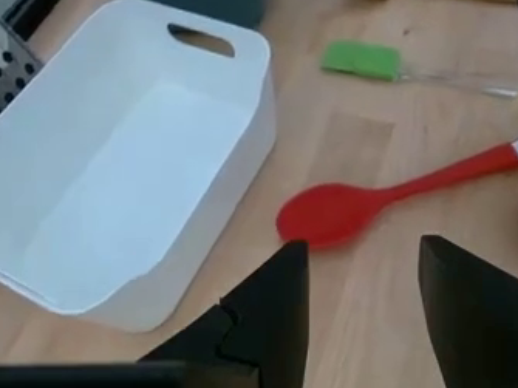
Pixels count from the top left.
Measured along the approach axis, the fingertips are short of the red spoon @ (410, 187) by 20.5 cm.
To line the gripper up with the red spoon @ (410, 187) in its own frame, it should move 5.2 cm right and 6.8 cm down.
